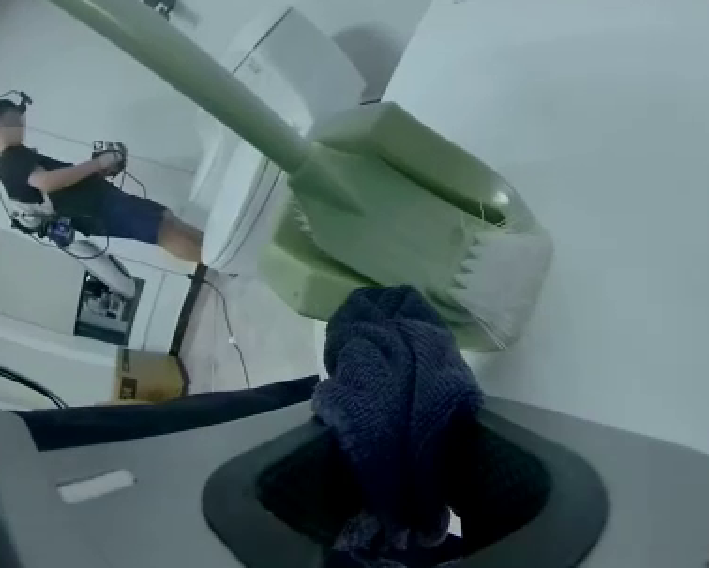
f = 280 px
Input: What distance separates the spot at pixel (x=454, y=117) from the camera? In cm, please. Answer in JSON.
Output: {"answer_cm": 21.2}
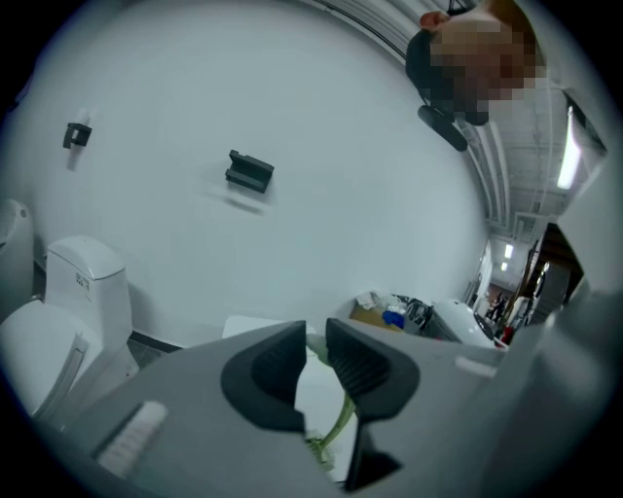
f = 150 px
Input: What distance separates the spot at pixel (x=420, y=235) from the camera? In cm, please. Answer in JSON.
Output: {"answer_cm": 95.7}
